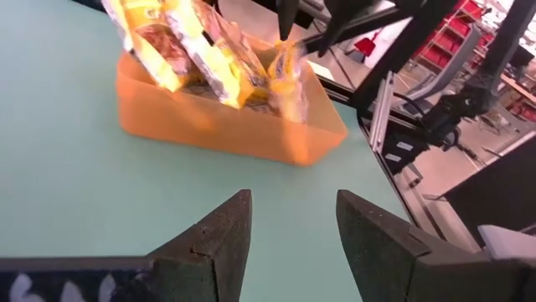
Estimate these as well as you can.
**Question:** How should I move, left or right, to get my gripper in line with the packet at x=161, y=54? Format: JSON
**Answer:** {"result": "left"}

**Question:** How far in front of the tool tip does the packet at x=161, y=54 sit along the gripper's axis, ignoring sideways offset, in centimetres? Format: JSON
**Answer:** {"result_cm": 14.1}

